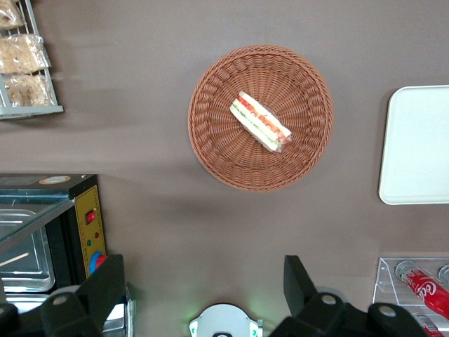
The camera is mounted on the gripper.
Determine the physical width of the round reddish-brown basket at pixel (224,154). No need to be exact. That'd be about 29 centimetres.
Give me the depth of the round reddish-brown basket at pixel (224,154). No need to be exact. 61 centimetres.
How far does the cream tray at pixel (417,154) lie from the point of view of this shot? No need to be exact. It's about 61 centimetres away.
